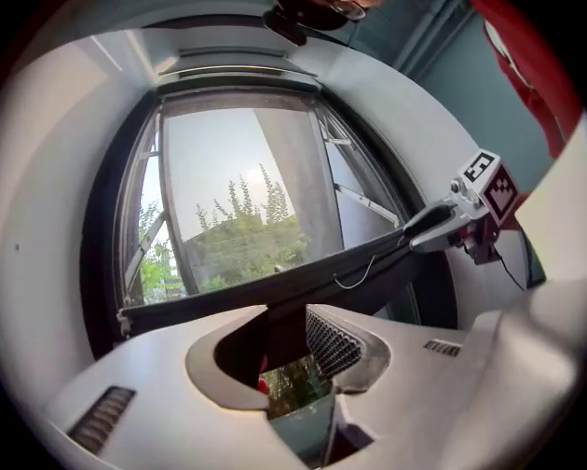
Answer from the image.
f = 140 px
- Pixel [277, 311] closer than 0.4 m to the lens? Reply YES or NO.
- YES.
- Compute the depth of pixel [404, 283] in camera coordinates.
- 0.278 m.
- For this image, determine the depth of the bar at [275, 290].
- 0.183 m.
